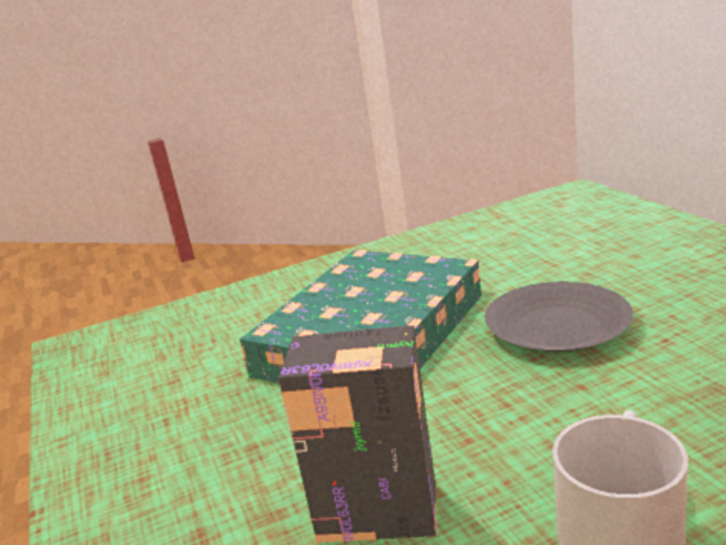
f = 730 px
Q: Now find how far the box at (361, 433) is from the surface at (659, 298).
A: That's roughly 49.1 cm.
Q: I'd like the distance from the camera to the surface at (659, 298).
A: Roughly 86.9 cm.
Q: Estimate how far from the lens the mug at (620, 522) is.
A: I'd estimate 48.8 cm.
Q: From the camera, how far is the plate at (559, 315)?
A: 86.0 cm, roughly.
